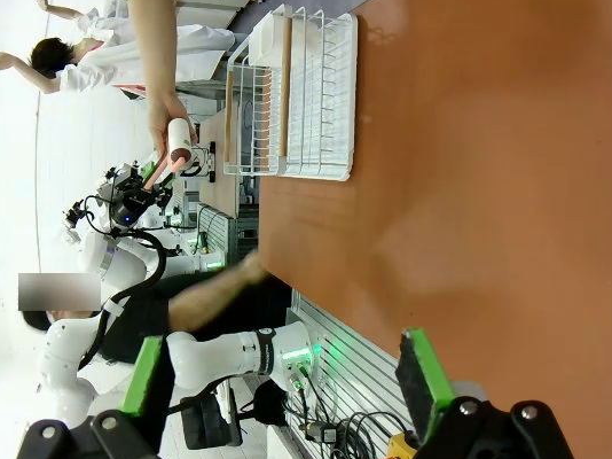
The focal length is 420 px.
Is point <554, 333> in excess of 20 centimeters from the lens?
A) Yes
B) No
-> A
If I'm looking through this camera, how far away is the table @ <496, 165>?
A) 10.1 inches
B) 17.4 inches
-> B
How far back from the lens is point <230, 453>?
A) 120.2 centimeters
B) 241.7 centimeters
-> B
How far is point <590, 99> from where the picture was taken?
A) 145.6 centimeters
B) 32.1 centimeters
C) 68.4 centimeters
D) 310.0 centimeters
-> B
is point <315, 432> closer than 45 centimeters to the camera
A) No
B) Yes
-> A
